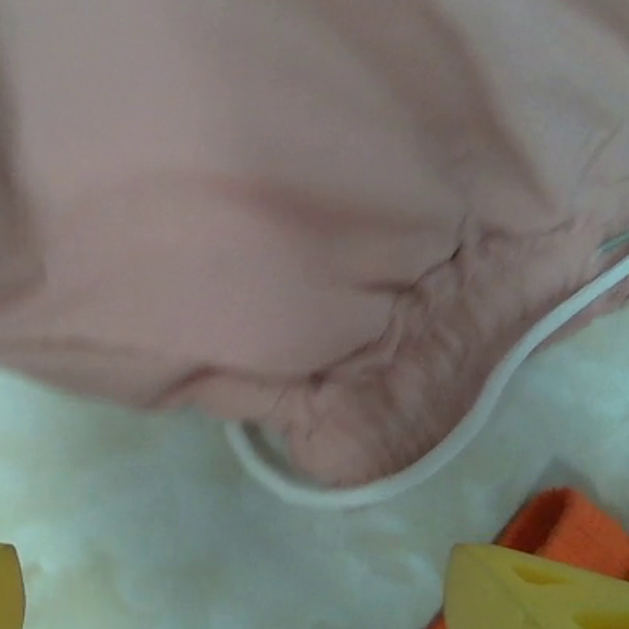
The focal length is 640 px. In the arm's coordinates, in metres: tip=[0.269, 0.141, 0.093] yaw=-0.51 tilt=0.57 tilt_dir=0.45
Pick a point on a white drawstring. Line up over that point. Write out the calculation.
White drawstring: at (290, 489)
Going straight down, the gripper lands at: (123, 469)
Gap right in the image: about 0.050 m
Gap up in the image: about -0.010 m
Image right, in the arm's axes = (cos(yaw), sin(yaw)) = (cos(-0.51), sin(-0.51)) = (0.873, -0.488)
Image up, in the arm's axes = (-sin(yaw), cos(yaw)) = (0.488, 0.873)
Move = gap right * image right + gap up * image up = 0.050 * (0.873, -0.488) + (-0.010) * (0.488, 0.873) = (0.039, -0.033) m
Goal = tip + move = (0.269, 0.141) + (0.039, -0.033) = (0.308, 0.108) m
Distance to move = sqrt(0.039^2 + (-0.033)^2) = 0.051 m
Lined up to begin with (within 0.02 m)? 0.051 >= 0.02, so no
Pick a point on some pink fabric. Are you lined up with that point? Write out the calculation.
Pink fabric: at (276, 181)
Going straight down, the gripper lands at: (123, 469)
Gap right in the image: about 0.044 m
Gap up in the image: about 0.081 m
Image right, in the arm's axes = (cos(yaw), sin(yaw)) = (cos(-0.51), sin(-0.51)) = (0.873, -0.488)
Image up, in the arm's axes = (-sin(yaw), cos(yaw)) = (0.488, 0.873)
Move = gap right * image right + gap up * image up = 0.044 * (0.873, -0.488) + 0.081 * (0.488, 0.873) = (0.078, 0.049) m
Goal = tip + move = (0.269, 0.141) + (0.078, 0.049) = (0.347, 0.190) m
Distance to move = sqrt(0.078^2 + 0.049^2) = 0.092 m
Lined up (within 0.02 m)? 0.092 >= 0.02, so no
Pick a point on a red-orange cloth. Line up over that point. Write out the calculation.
Red-orange cloth: at (559, 527)
Going straight down, the gripper lands at: (123, 469)
Gap right in the image: about 0.137 m
Gap up in the image: about -0.026 m
Image right, in the arm's axes = (cos(yaw), sin(yaw)) = (cos(-0.51), sin(-0.51)) = (0.873, -0.488)
Image up, in the arm's axes = (-sin(yaw), cos(yaw)) = (0.488, 0.873)
Move = gap right * image right + gap up * image up = 0.137 * (0.873, -0.488) + (-0.026) * (0.488, 0.873) = (0.107, -0.090) m
Goal = tip + move = (0.269, 0.141) + (0.107, -0.090) = (0.376, 0.051) m
Distance to move = sqrt(0.107^2 + (-0.090)^2) = 0.140 m
Lined up to begin with (within 0.02 m)? 0.140 >= 0.02, so no
